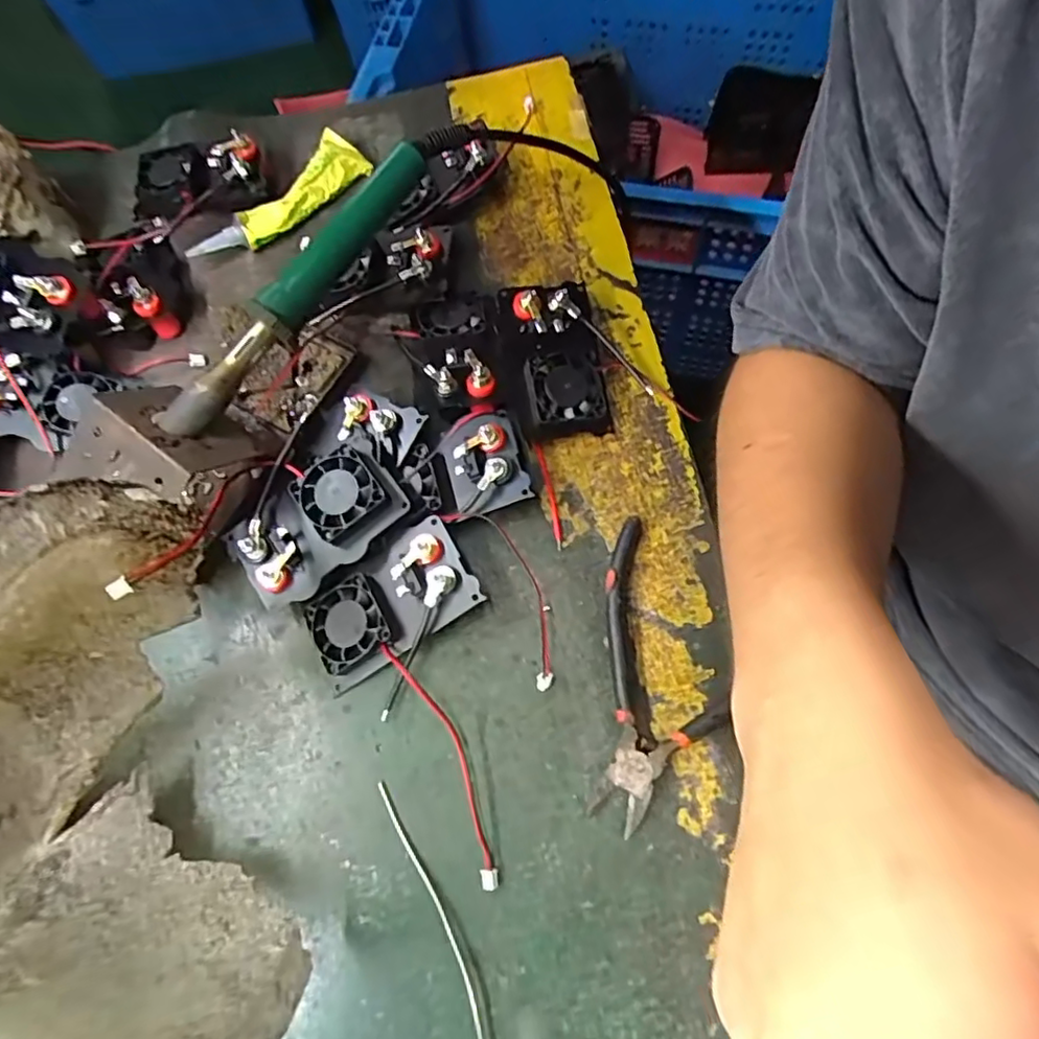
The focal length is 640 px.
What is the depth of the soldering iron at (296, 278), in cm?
32.6
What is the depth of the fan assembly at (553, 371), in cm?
36.7
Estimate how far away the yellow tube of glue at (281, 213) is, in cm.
42.6
